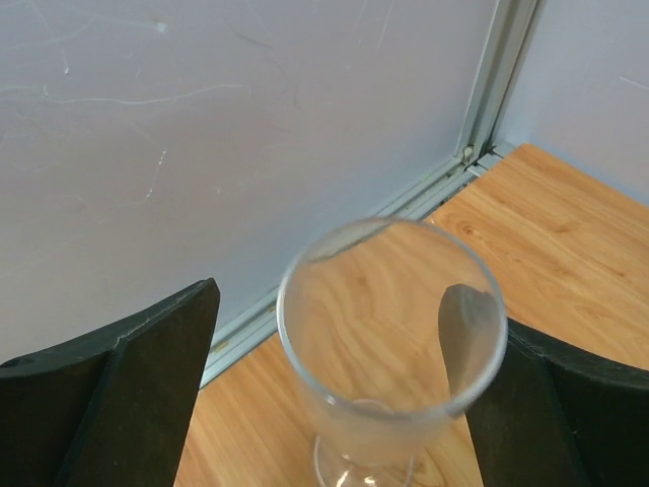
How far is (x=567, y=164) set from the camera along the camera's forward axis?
42.2 centimetres

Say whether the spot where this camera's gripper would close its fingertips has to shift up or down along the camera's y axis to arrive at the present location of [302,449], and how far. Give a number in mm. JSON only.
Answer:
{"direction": "down", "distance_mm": 117}

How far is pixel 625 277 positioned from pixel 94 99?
1.329ft

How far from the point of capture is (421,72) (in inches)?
13.58

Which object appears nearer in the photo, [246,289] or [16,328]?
[16,328]

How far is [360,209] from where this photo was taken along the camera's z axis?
0.417 m

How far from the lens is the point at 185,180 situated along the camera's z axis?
0.244 m

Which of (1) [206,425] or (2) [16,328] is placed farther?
(1) [206,425]

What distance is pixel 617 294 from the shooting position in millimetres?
326

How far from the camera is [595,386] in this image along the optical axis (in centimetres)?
6.5

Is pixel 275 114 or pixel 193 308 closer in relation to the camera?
pixel 193 308

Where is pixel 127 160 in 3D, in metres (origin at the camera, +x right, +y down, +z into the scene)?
(-0.110, -0.047, 0.212)

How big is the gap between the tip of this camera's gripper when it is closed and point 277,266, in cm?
23.0

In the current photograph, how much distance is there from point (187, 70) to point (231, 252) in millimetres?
147

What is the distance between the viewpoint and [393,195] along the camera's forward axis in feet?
1.473

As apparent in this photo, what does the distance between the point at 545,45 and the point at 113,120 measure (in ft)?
1.271

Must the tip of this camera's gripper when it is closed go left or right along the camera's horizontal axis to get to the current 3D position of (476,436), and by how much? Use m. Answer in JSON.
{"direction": "right", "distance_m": 0.044}

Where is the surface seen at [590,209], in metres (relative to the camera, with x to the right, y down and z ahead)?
(0.254, -0.037, 0.382)

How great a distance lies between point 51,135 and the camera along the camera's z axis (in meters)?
0.180

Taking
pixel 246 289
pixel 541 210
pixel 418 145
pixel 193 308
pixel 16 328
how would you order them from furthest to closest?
pixel 418 145 → pixel 541 210 → pixel 246 289 → pixel 16 328 → pixel 193 308

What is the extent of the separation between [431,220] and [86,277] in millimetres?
288

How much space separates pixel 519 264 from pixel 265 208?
225 millimetres

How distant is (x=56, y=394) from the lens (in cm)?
6.5

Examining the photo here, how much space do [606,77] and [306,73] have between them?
284mm

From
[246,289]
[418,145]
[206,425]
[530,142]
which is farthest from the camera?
[530,142]

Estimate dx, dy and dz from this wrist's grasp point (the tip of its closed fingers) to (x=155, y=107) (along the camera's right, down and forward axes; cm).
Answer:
(-9.1, -9.1, 5.6)

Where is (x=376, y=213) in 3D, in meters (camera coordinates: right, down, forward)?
(0.051, -0.037, 0.443)
